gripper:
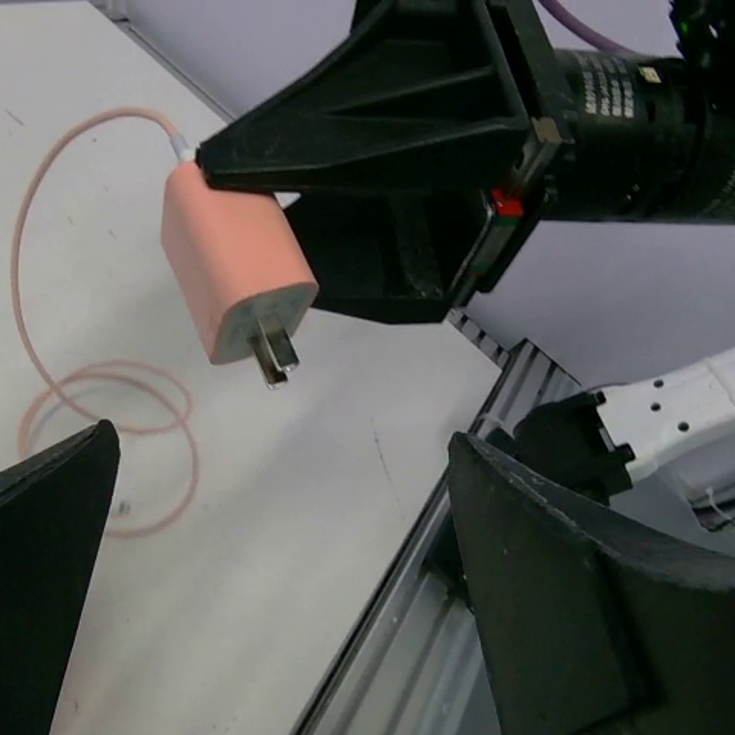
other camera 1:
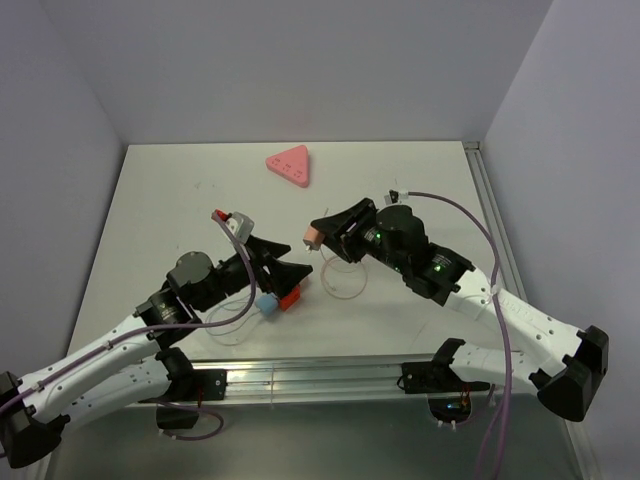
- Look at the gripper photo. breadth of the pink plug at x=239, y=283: 3 cm
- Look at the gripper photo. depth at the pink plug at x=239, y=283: 14 cm
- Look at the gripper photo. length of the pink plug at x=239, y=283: 6 cm
